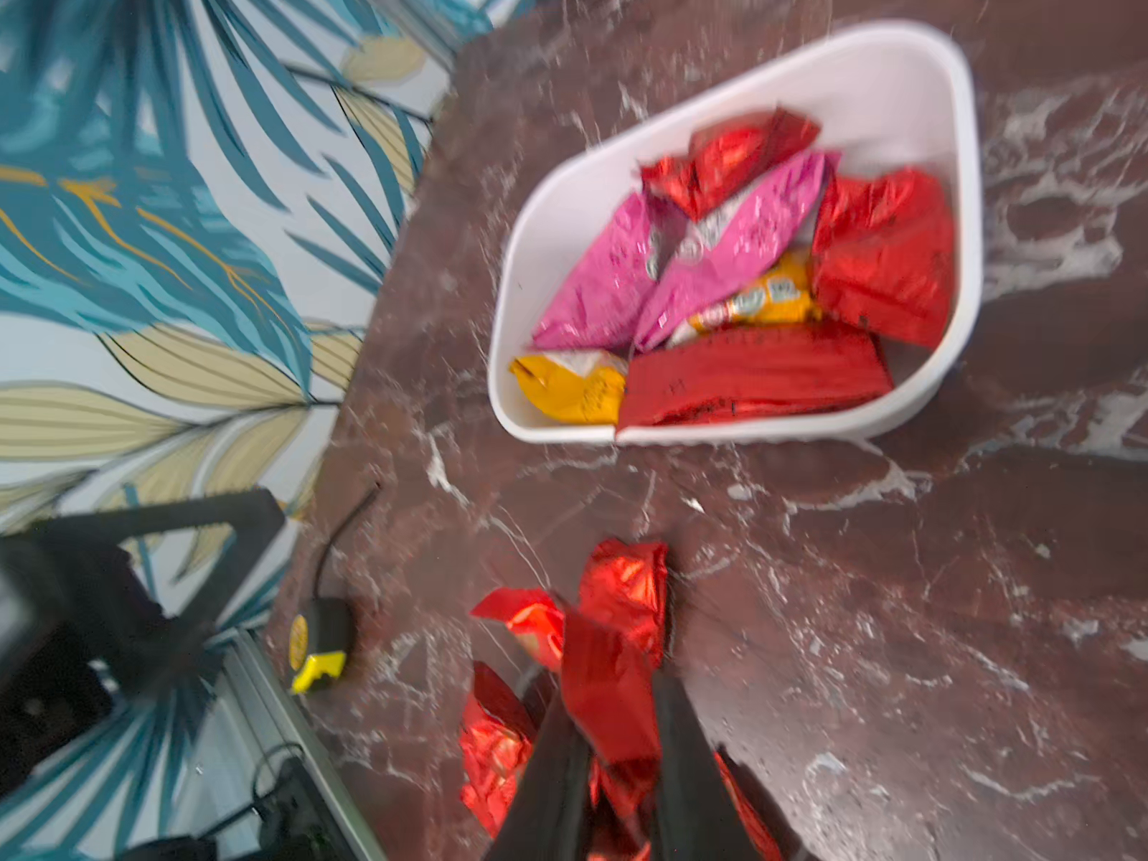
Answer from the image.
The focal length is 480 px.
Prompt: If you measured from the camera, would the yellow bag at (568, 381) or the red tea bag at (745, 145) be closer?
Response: red tea bag

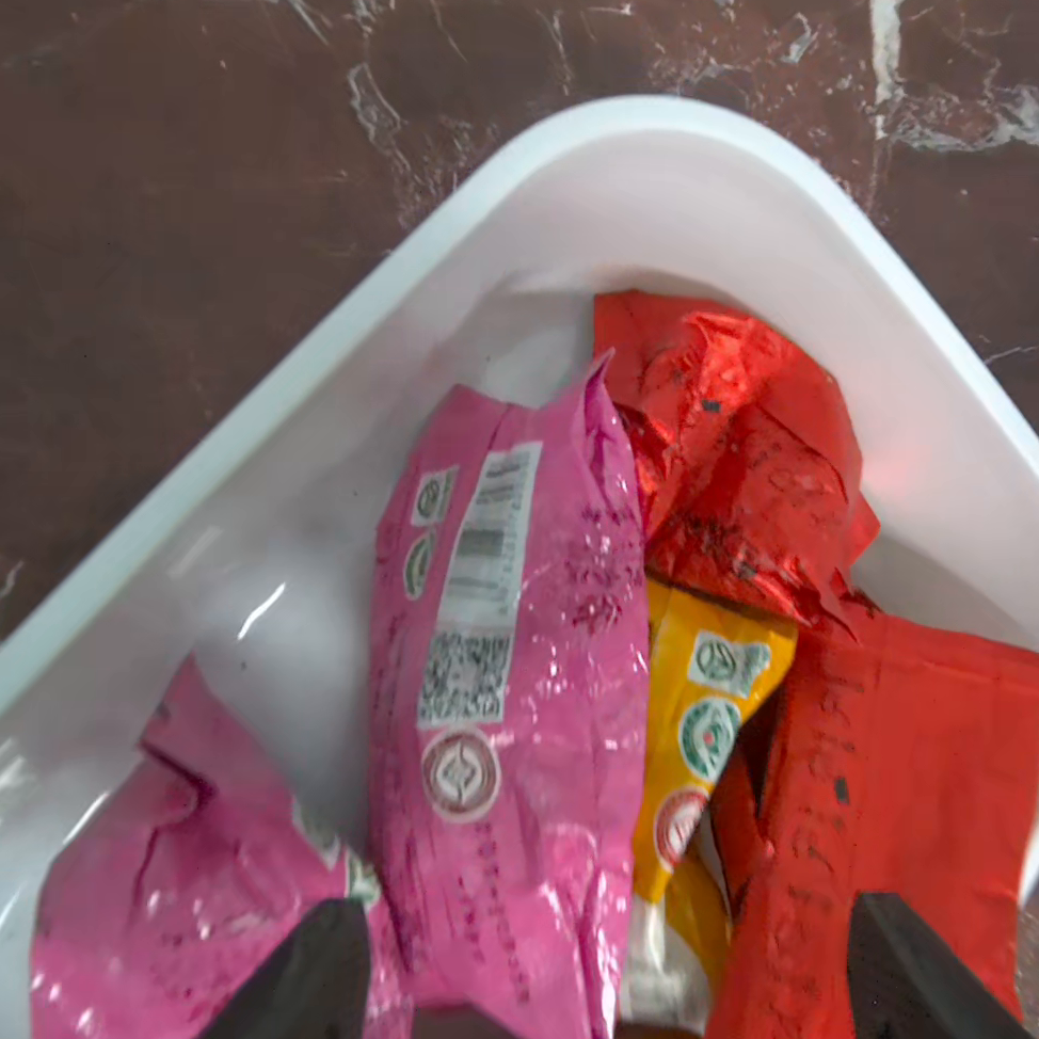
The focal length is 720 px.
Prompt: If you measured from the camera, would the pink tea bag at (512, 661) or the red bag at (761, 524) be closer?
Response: pink tea bag

